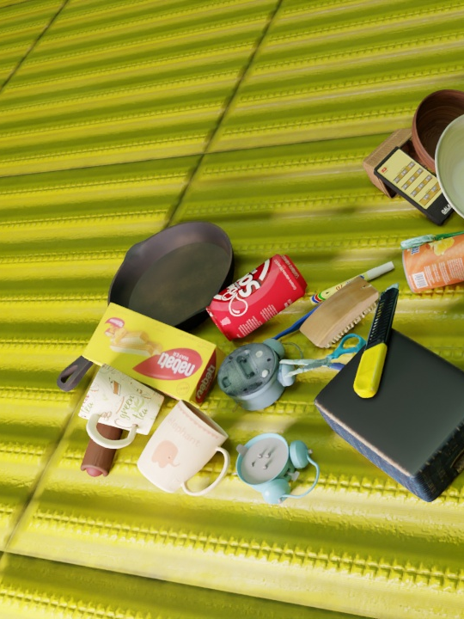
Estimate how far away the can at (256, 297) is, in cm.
117.3
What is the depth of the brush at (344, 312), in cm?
111.5
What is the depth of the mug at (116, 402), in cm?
110.0
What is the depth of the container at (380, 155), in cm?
126.1
